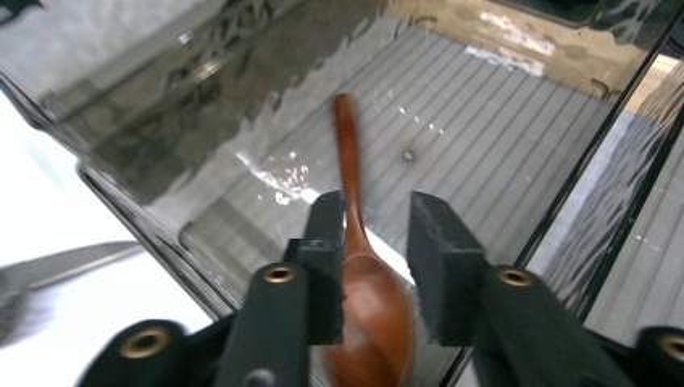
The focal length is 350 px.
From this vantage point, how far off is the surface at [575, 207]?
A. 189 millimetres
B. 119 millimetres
A
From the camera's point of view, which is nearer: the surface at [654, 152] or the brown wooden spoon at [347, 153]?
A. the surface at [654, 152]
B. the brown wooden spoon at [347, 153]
A
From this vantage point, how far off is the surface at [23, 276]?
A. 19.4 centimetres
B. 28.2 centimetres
A
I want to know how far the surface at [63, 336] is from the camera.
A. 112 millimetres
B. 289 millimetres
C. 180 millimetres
C
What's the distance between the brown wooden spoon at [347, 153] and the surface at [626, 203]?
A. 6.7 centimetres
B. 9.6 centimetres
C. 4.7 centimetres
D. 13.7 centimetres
D
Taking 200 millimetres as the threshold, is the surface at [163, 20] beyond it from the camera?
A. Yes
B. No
A
